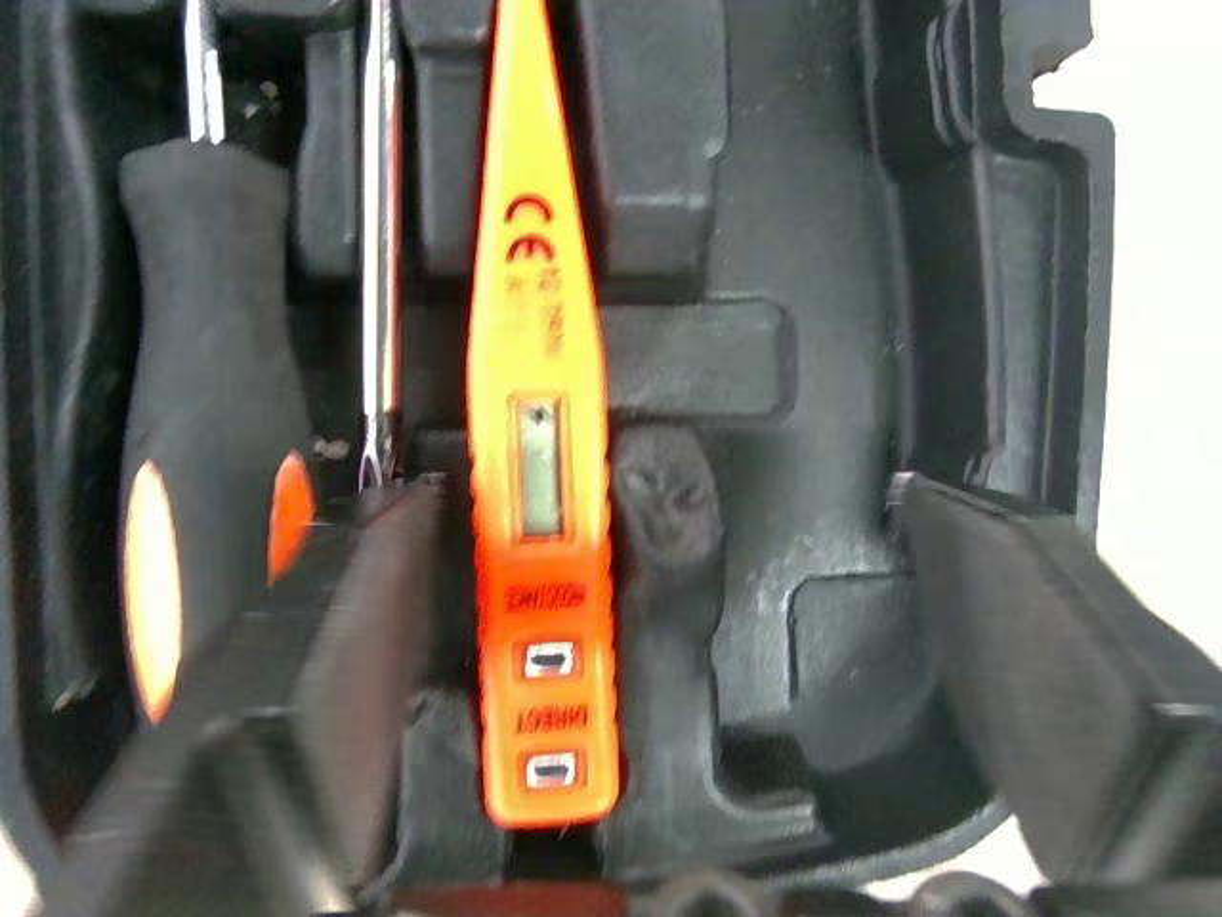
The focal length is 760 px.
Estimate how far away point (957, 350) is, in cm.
11.3
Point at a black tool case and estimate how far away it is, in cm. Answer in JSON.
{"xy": [850, 243], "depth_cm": 12.1}
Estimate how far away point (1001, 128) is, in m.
0.10
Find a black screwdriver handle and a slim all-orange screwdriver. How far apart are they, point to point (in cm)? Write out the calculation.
Black screwdriver handle: at (218, 419), depth ≈ 9.2 cm
Slim all-orange screwdriver: at (537, 377), depth ≈ 9.4 cm
Gap across the image ≈ 3.9 cm
Depth gap = 9.4 - 9.2 = 0.2 cm
Distance = √(gap across the image² + depth gap²) = √(3.9² + 0.2²) = 3.9 cm
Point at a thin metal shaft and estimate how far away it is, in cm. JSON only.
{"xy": [384, 62], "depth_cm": 9.6}
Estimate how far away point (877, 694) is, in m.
0.12
